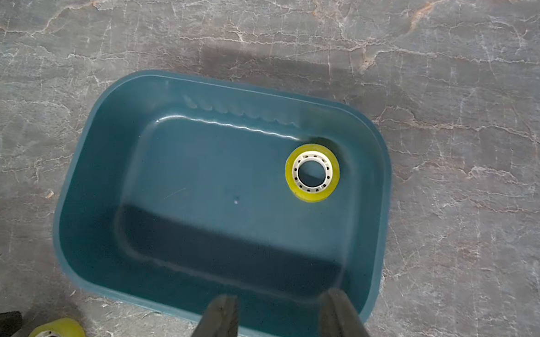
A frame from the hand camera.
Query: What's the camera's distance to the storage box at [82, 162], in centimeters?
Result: approx. 26.0 cm
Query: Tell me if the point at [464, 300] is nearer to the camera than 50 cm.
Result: yes
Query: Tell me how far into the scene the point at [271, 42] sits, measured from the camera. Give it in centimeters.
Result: approx. 32.7 cm
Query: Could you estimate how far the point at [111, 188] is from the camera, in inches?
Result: approx. 11.7 in
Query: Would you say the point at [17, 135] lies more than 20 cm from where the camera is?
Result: yes
